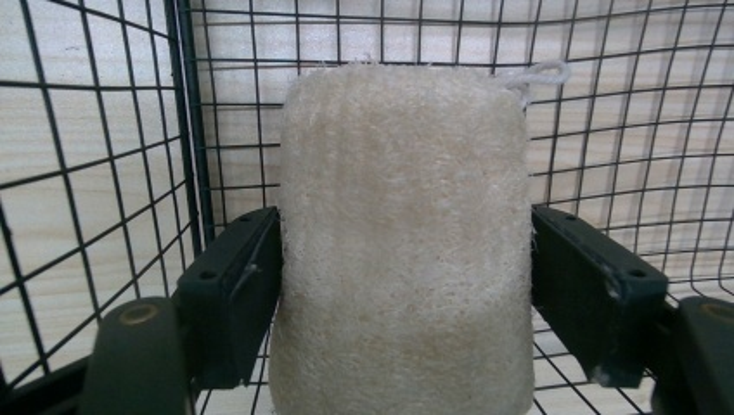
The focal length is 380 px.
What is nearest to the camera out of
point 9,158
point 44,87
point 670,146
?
point 44,87

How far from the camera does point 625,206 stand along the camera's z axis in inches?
5.72

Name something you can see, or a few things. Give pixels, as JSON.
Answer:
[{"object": "loofah sponge", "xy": [402, 251]}]

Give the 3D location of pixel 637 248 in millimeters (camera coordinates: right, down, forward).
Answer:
(110, 16, 151)

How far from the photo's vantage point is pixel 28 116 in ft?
0.373

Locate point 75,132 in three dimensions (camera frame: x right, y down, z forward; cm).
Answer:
(-9.1, -2.4, 11.6)

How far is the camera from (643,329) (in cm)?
6.6

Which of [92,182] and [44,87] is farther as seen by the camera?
[92,182]

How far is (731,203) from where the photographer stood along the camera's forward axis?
150 millimetres

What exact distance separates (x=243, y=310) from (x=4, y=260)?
0.112 m

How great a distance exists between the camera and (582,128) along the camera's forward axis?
13.5cm

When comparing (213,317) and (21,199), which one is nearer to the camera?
(213,317)

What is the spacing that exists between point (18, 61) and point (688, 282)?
254 mm

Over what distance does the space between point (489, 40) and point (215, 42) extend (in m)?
0.087

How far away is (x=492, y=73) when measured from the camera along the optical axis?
12.6cm

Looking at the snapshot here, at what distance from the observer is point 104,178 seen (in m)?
0.121

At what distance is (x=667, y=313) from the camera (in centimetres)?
6.5

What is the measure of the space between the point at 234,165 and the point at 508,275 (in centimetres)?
9.2
